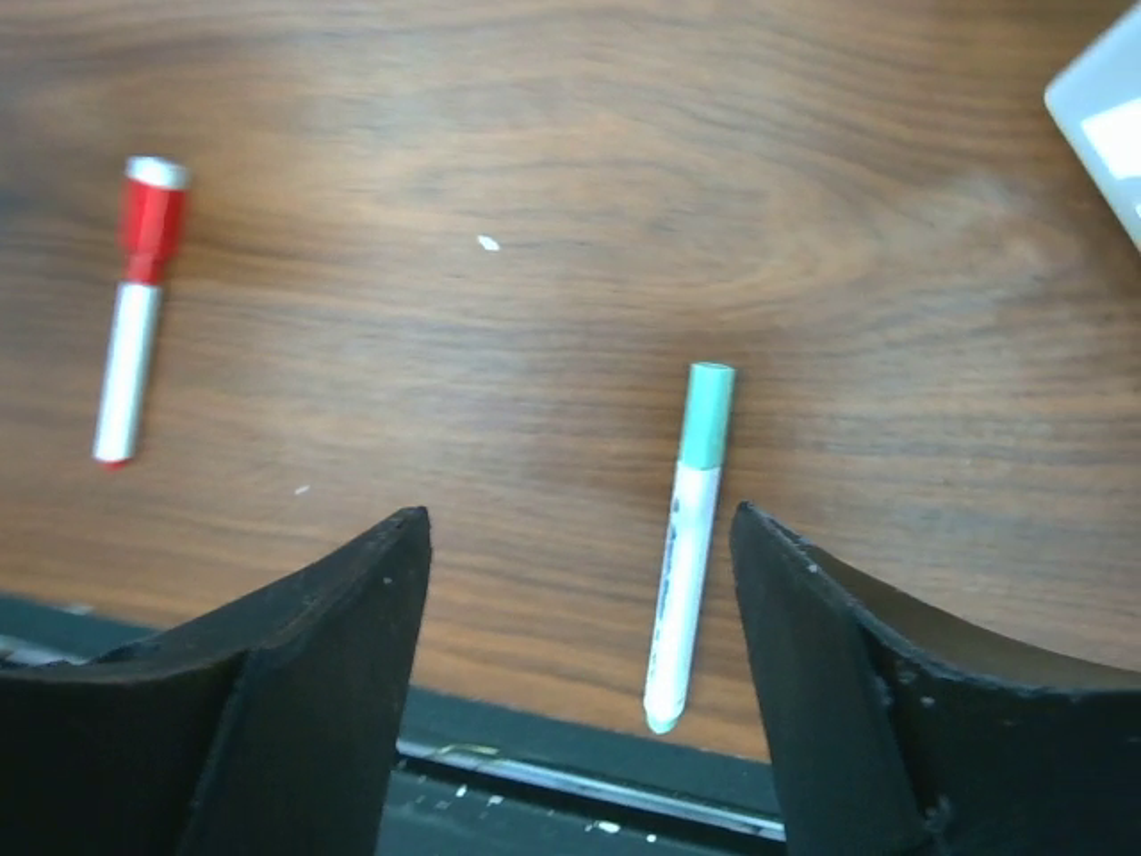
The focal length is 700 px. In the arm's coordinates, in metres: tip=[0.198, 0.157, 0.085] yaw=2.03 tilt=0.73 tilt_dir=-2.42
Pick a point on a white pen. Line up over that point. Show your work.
White pen: pixel (710, 382)
Spot straight below the gripper: (634, 454)
Offset right in the picture ≈ 0.024 m
Offset up in the picture ≈ 0.024 m
Picture right, in the arm's axes = (cos(yaw), sin(yaw)) = (cos(2.03), sin(2.03)) = (-0.443, 0.896)
Picture up, in the arm's axes = (-sin(yaw), cos(yaw)) = (-0.896, -0.443)
Move = offset right · picture right + offset up · picture up = 0.024 · (-0.443, 0.896) + 0.024 · (-0.896, -0.443) = (-0.032, 0.011) m
New position = tip + move = (0.198, 0.157) + (-0.032, 0.011) = (0.166, 0.168) m
Distance to move = √((-0.032)² + 0.011²) = 0.034 m
Lined up before the move (within 0.02 m)? 0.034 ≥ 0.02, so no
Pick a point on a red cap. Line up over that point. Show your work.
Red cap: pixel (155, 182)
Spot straight below the gripper: (634, 454)
Offset right in the picture ≈ -0.152 m
Offset up in the picture ≈ 0.085 m
Picture right, in the arm's axes = (cos(yaw), sin(yaw)) = (cos(2.03), sin(2.03)) = (-0.443, 0.896)
Picture up, in the arm's axes = (-sin(yaw), cos(yaw)) = (-0.896, -0.443)
Move = offset right · picture right + offset up · picture up = -0.152 · (-0.443, 0.896) + 0.085 · (-0.896, -0.443) = (-0.009, -0.174) m
New position = tip + move = (0.198, 0.157) + (-0.009, -0.174) = (0.189, -0.017) m
Distance to move = √((-0.009)² + (-0.174)²) = 0.174 m
Lined up before the move (within 0.02 m)? 0.174 ≥ 0.02, so no
